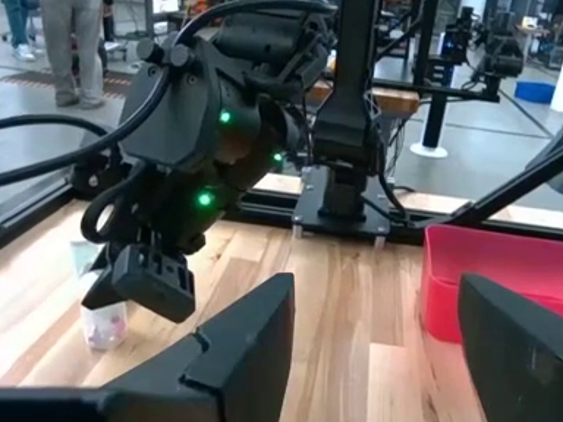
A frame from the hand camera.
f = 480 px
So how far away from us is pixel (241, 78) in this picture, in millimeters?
About 299 mm.
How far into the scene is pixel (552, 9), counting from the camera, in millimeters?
About 4174 mm.
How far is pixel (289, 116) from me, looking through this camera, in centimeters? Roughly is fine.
About 30 cm.
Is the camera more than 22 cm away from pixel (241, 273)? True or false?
True.
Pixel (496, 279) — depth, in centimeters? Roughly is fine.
About 52 cm.
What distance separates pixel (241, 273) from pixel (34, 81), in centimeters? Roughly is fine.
About 472 cm.
